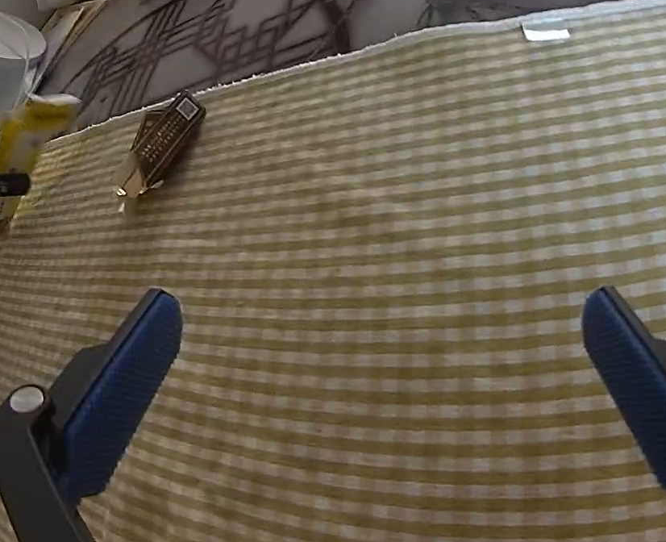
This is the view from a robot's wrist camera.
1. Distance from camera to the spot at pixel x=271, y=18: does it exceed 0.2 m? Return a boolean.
true
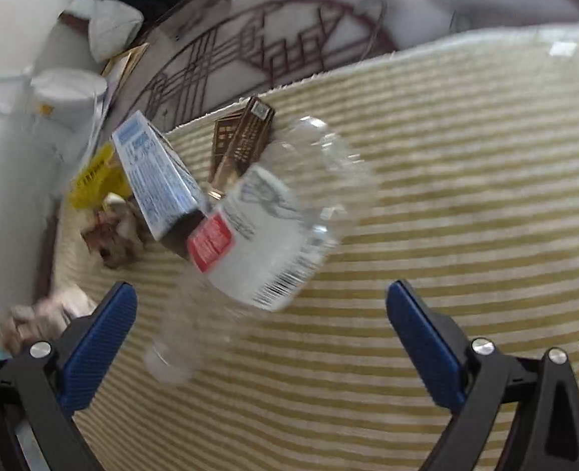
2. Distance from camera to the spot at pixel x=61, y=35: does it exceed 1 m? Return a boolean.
false
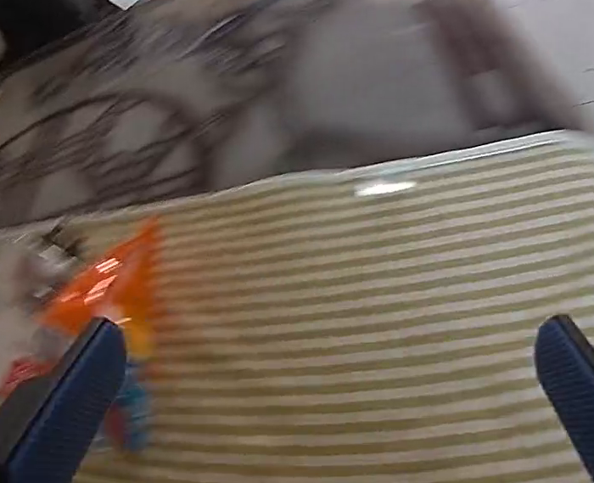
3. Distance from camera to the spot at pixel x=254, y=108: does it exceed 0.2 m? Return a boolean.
true
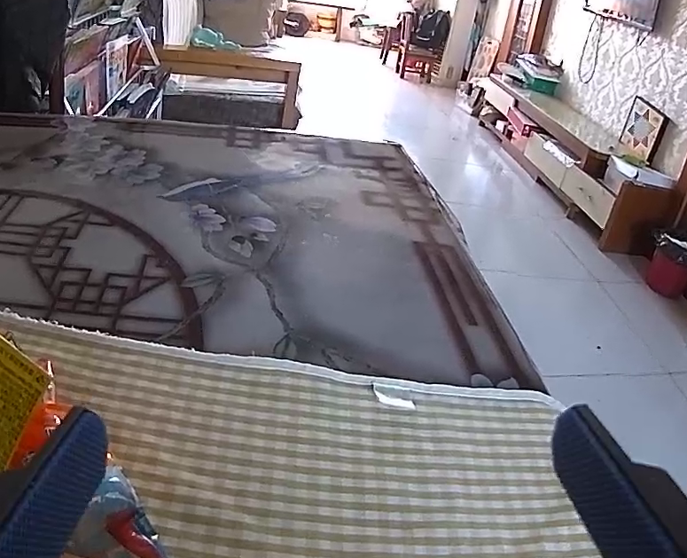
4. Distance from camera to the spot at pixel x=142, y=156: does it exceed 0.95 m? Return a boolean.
false
